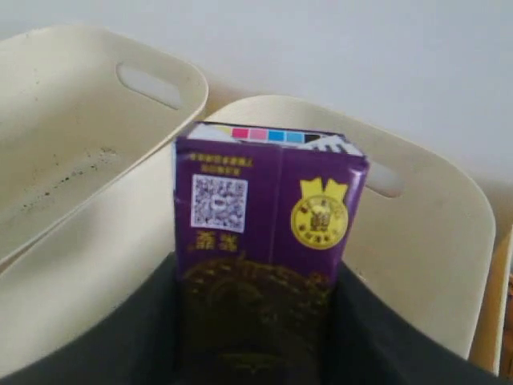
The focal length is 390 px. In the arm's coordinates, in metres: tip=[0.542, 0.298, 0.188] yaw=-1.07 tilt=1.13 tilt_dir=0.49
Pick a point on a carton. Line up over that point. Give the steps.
Carton: at (264, 232)
Where the gripper would land: (253, 280)
Offset right in the image ≈ 0.000 m
Offset up in the image ≈ -0.010 m (as if seen from straight overhead; perspective puts the point's pixel above the landing spot)
Image right, in the arm's axes = (cos(yaw), sin(yaw)) = (cos(-1.07), sin(-1.07)) = (0.480, -0.877)
Image up, in the arm's axes = (-sin(yaw), cos(yaw)) = (0.877, 0.480)
Move = offset right × image right + offset up × image up = 0.000 × (0.480, -0.877) + (-0.010) × (0.877, 0.480) = (-0.009, -0.005) m
Target = tip + move = (0.542, 0.298) + (-0.009, -0.005) = (0.533, 0.293) m
Distance to move = √((-0.009)² + (-0.005)²) = 0.010 m
Lined up already (within 0.02 m)? 0.010 < 0.02, so yes
